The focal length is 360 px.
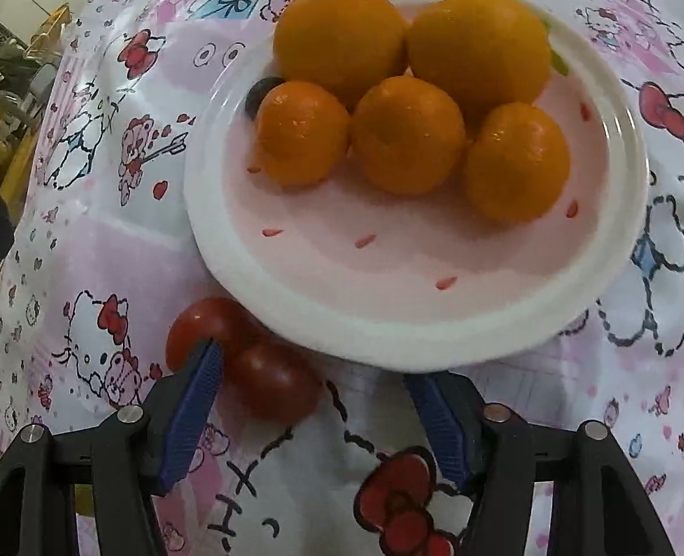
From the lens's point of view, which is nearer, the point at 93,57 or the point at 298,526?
the point at 298,526

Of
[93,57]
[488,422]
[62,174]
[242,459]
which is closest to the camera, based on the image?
[488,422]

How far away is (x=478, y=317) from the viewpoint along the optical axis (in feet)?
0.350

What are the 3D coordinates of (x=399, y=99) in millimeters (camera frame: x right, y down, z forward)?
(21, -61, 112)

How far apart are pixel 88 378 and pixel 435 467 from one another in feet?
0.542

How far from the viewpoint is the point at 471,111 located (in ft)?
0.391

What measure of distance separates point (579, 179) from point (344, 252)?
0.329 ft

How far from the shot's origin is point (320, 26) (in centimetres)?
12.0

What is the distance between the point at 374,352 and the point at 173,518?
0.123 metres

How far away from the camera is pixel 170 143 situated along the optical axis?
0.537ft

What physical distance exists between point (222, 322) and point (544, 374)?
0.377 ft

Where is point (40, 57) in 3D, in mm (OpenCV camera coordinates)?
(-1557, -1131, 1107)

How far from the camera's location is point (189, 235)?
0.495 ft

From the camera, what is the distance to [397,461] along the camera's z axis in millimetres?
113

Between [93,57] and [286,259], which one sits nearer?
[286,259]

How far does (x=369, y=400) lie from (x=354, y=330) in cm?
2.9

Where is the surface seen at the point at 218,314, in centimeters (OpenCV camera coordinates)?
(-4.6, 1.4, 12.9)

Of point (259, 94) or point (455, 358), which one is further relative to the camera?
point (259, 94)

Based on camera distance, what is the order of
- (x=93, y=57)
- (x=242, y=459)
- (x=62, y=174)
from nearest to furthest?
1. (x=242, y=459)
2. (x=62, y=174)
3. (x=93, y=57)

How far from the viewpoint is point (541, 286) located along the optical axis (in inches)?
4.10

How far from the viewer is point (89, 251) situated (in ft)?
0.534

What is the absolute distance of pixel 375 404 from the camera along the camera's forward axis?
0.121 metres

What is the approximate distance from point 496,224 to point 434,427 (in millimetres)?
78
